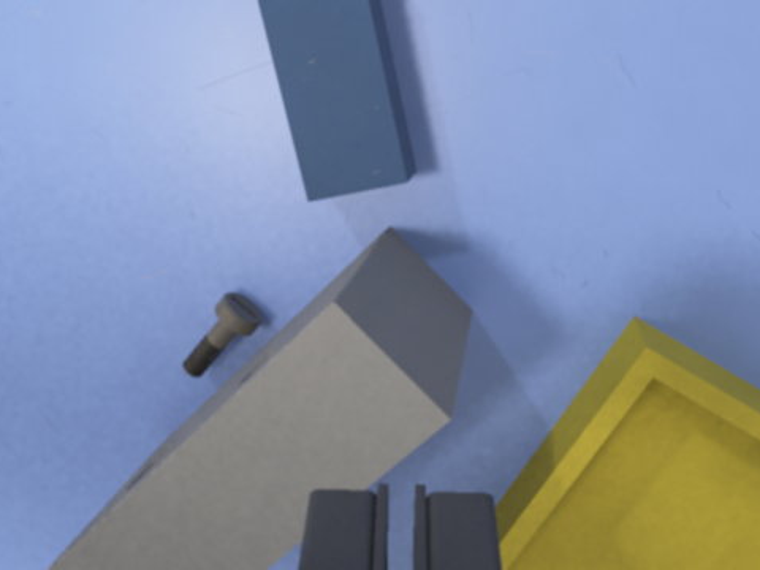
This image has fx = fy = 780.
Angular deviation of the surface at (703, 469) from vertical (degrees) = 90
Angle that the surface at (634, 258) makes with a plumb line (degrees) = 90
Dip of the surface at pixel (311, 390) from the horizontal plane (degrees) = 0
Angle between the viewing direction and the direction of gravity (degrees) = 20
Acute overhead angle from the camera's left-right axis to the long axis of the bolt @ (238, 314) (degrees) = 50
